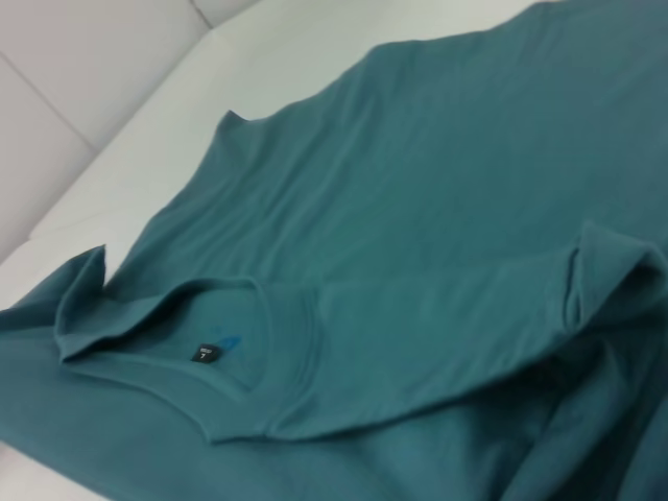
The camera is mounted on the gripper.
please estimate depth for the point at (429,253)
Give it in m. 0.354 m
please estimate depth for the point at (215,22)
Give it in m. 1.255 m
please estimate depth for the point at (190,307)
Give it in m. 0.464 m
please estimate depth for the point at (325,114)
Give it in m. 0.589 m
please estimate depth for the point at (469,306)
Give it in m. 0.302 m
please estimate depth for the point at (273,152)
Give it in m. 0.595 m
